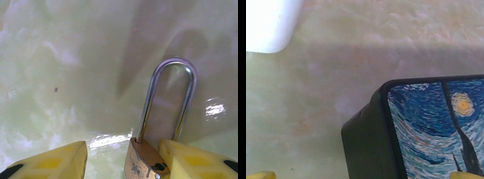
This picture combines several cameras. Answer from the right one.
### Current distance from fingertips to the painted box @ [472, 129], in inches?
3.7 in

